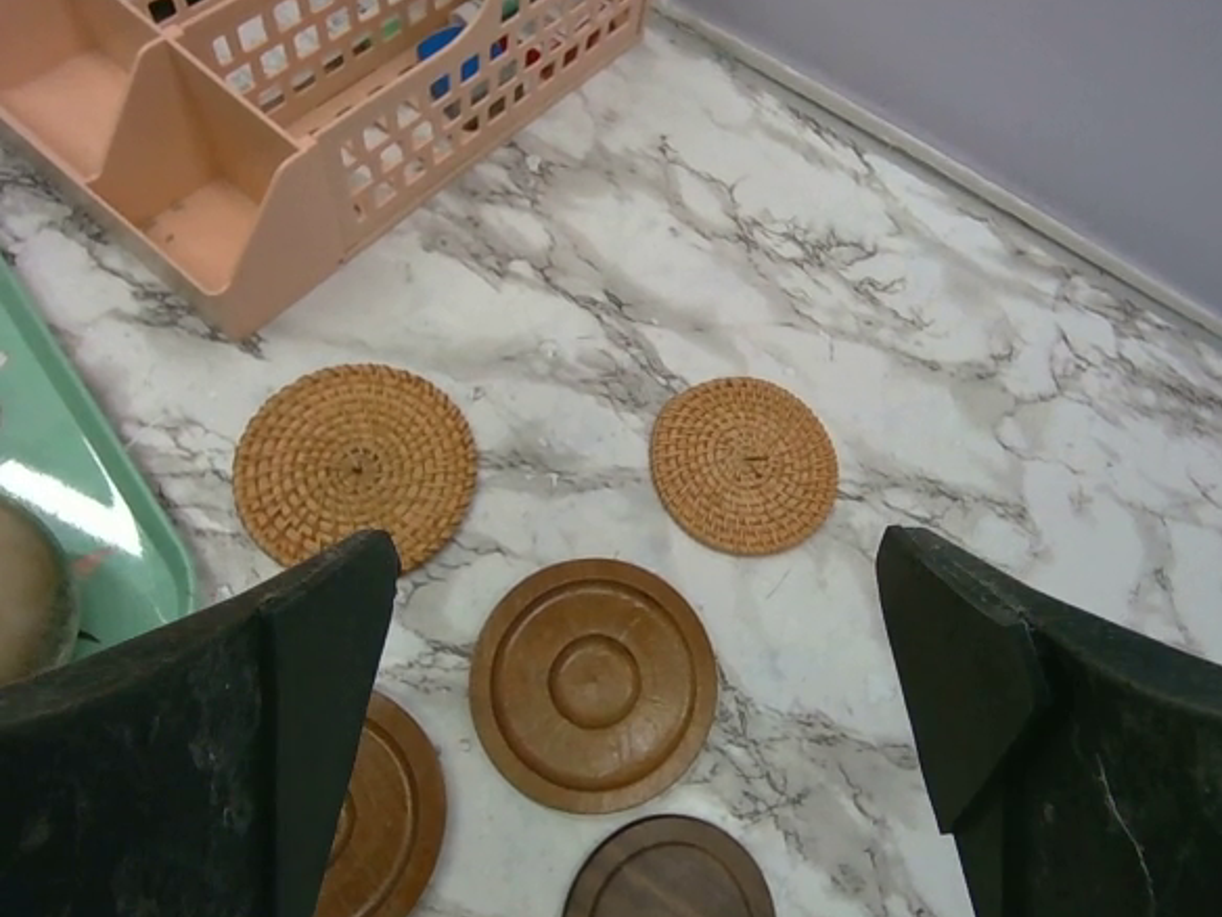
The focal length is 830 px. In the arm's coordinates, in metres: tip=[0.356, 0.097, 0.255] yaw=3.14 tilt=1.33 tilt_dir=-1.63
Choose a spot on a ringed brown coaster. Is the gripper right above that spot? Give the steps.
Ringed brown coaster: at (593, 673)
Where the gripper would land: (539, 710)
Error right in the picture ≈ 0.023 m
Error up in the picture ≈ 0.016 m
Picture right, in the arm's axes = (cos(yaw), sin(yaw)) = (cos(3.14), sin(3.14)) = (-1.000, 0.002)
Picture up, in the arm's axes = (-sin(yaw), cos(yaw)) = (-0.002, -1.000)
Move = error right × picture right + error up × picture up = 0.023 × (-1.000, 0.002) + 0.016 × (-0.002, -1.000) = (-0.023, -0.016) m
Target = tip + move = (0.356, 0.097) + (-0.023, -0.016) = (0.333, 0.081) m
Distance to move = √((-0.023)² + (-0.016)²) = 0.028 m
Lined up (within 0.02 m)? 0.028 ≥ 0.02, so no
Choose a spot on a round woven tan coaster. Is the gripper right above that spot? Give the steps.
Round woven tan coaster: at (360, 446)
Where the gripper would land: (539, 710)
Error right in the picture ≈ -0.089 m
Error up in the picture ≈ 0.117 m
Picture right, in the arm's axes = (cos(yaw), sin(yaw)) = (cos(3.14), sin(3.14)) = (-1.000, 0.002)
Picture up, in the arm's axes = (-sin(yaw), cos(yaw)) = (-0.002, -1.000)
Move = error right × picture right + error up × picture up = -0.089 × (-1.000, 0.002) + 0.117 × (-0.002, -1.000) = (0.089, -0.117) m
Target = tip + move = (0.356, 0.097) + (0.089, -0.117) = (0.445, -0.020) m
Distance to move = √(0.089² + (-0.117)²) = 0.147 m
Lined up (within 0.02 m)? 0.147 ≥ 0.02, so no
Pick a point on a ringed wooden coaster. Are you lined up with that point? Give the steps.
Ringed wooden coaster: at (666, 878)
Where the gripper would land: (539, 710)
Error right in the picture ≈ 0.056 m
Error up in the picture ≈ -0.067 m
Picture right, in the arm's axes = (cos(yaw), sin(yaw)) = (cos(3.14), sin(3.14)) = (-1.000, 0.002)
Picture up, in the arm's axes = (-sin(yaw), cos(yaw)) = (-0.002, -1.000)
Move = error right × picture right + error up × picture up = 0.056 × (-1.000, 0.002) + (-0.067) × (-0.002, -1.000) = (-0.056, 0.067) m
Target = tip + move = (0.356, 0.097) + (-0.056, 0.067) = (0.300, 0.164) m
Distance to move = √((-0.056)² + 0.067²) = 0.087 m
Lined up (within 0.02 m)? 0.087 ≥ 0.02, so no
